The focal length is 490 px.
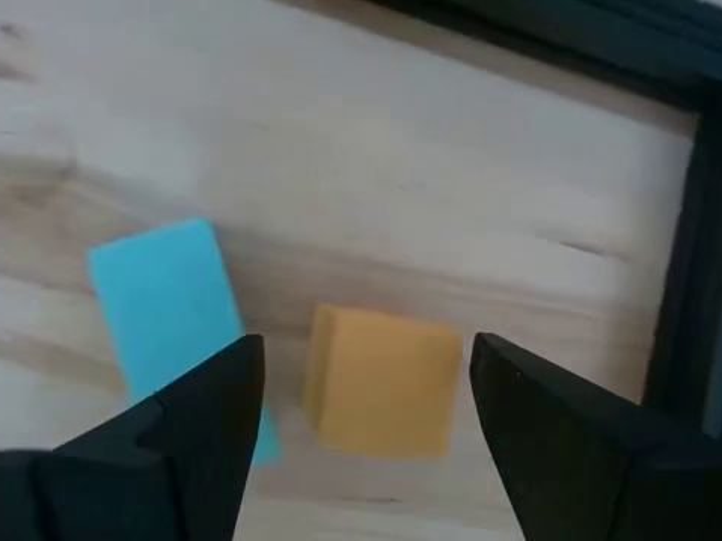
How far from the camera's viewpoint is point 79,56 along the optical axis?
0.397 feet

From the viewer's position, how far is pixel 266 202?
5.22 inches

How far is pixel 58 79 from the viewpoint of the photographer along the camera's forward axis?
0.393 feet

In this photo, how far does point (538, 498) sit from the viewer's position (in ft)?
0.27

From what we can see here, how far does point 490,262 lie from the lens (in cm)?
14.9

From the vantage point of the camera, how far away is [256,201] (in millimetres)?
132

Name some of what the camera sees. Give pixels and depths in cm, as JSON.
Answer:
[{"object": "orange cube", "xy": [382, 377], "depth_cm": 11.0}, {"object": "light blue bar", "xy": [171, 318], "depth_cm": 11.3}]

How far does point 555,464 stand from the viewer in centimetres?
7.7

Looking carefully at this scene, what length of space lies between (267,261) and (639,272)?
116 millimetres

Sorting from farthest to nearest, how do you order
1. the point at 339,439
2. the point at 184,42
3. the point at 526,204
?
the point at 526,204 → the point at 184,42 → the point at 339,439

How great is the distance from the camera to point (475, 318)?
0.15 metres

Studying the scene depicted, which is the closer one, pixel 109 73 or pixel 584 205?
pixel 109 73

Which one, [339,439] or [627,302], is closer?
[339,439]

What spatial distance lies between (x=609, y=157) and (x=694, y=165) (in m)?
0.03

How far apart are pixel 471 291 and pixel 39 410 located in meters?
0.12

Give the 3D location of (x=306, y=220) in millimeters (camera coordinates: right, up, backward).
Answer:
(-15, 14, -135)

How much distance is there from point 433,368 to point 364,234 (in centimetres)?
4.4

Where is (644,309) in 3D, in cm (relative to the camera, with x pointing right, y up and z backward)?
(8.9, -1.2, -16.1)
